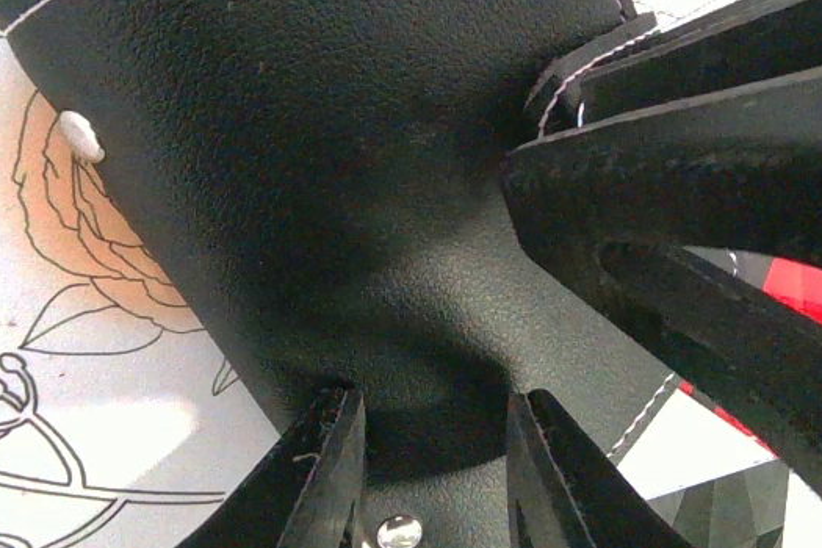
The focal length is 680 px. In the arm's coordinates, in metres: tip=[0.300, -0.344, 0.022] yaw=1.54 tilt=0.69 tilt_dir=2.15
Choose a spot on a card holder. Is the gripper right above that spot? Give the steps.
Card holder: at (356, 90)
Going straight down, the gripper lands at: (424, 417)
Offset right in the image ~ -0.010 m
Offset up in the image ~ 0.047 m
Image right, in the arm's axes = (cos(yaw), sin(yaw)) = (cos(1.54), sin(1.54)) = (0.031, 1.000)
Image up, in the arm's axes = (-sin(yaw), cos(yaw)) = (-1.000, 0.031)
Move = offset right * image right + offset up * image up = -0.010 * (0.031, 1.000) + 0.047 * (-1.000, 0.031) = (-0.047, -0.009) m
Target = tip + move = (0.300, -0.344) + (-0.047, -0.009) = (0.253, -0.353) m
Distance to move = sqrt((-0.047)**2 + (-0.009)**2) = 0.048 m
Lined up (within 0.02 m)? 0.048 >= 0.02, so no
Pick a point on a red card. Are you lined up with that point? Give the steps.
Red card: at (800, 287)
Going straight down, the gripper lands at: (424, 417)
Offset right in the image ~ 0.121 m
Offset up in the image ~ 0.002 m
Image right, in the arm's axes = (cos(yaw), sin(yaw)) = (cos(1.54), sin(1.54)) = (0.031, 1.000)
Image up, in the arm's axes = (-sin(yaw), cos(yaw)) = (-1.000, 0.031)
Move = offset right * image right + offset up * image up = 0.121 * (0.031, 1.000) + 0.002 * (-1.000, 0.031) = (0.002, 0.121) m
Target = tip + move = (0.300, -0.344) + (0.002, 0.121) = (0.302, -0.223) m
Distance to move = sqrt(0.002**2 + 0.121**2) = 0.121 m
Lined up (within 0.02 m)? 0.121 >= 0.02, so no
